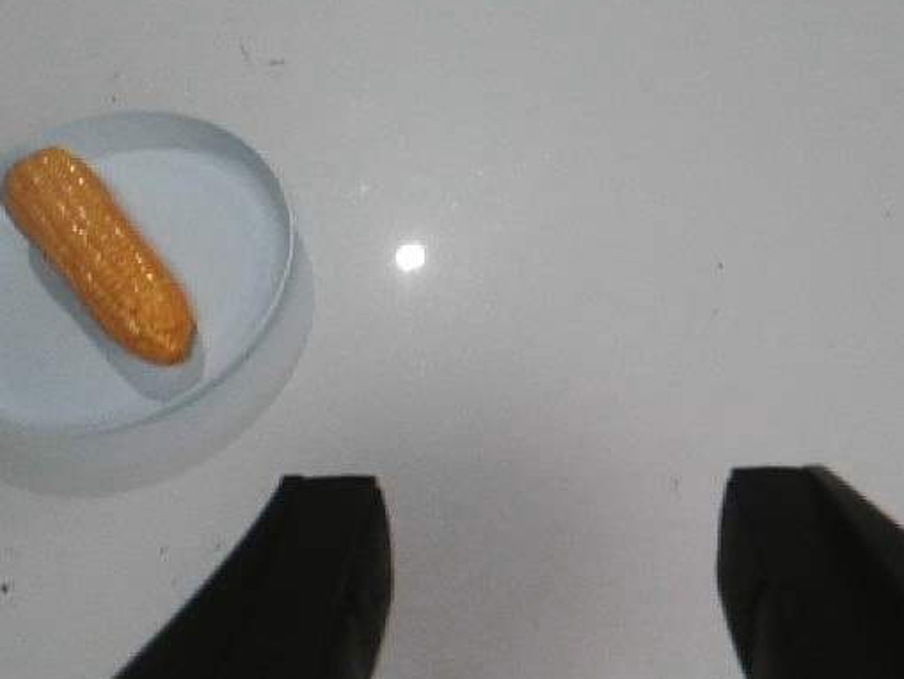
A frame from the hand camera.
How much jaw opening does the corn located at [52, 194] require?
0.037 m
